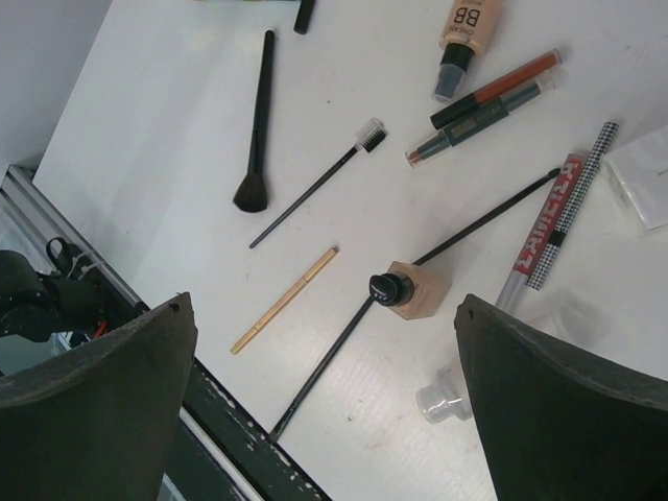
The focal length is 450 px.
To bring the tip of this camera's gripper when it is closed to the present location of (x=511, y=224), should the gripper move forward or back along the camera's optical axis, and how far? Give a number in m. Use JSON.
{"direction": "forward", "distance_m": 0.193}

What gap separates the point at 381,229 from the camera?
0.392 meters

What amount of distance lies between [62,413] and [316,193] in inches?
14.31

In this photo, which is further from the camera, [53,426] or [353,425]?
[353,425]

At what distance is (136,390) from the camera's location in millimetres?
101

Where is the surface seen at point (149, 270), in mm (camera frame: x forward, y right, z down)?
(522, -215, 24)

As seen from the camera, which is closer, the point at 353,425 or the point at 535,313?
the point at 535,313

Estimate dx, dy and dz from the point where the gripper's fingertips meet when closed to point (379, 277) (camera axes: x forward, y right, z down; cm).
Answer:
(13.7, 3.2, 0.0)

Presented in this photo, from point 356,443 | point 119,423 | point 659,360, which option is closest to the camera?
point 119,423

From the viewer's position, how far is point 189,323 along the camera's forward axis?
0.142 metres

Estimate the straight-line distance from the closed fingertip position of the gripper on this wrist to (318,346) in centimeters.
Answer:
27.0

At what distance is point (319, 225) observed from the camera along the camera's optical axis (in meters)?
0.421

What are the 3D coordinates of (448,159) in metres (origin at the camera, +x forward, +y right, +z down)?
(0.371, 0.094, -0.075)

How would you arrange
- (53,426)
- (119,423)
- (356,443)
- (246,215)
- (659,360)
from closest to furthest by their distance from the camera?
(53,426), (119,423), (659,360), (356,443), (246,215)

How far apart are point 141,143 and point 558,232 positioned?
475 millimetres

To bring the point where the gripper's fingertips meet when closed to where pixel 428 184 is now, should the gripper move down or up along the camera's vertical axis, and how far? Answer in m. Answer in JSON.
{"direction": "up", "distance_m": 0.072}

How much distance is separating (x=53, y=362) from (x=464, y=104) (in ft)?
1.115

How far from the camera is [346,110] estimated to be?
42.0cm

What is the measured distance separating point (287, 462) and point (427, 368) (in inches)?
6.38

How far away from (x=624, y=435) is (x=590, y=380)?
0.051 ft

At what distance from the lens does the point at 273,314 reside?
0.433 m

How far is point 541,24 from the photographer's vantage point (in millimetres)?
346

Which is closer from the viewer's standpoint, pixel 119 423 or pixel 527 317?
pixel 119 423

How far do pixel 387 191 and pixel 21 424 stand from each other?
0.350 metres

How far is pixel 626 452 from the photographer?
65 millimetres

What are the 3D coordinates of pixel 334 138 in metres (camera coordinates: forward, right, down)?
(0.423, 0.000, -0.105)

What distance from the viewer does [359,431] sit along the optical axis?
0.383m
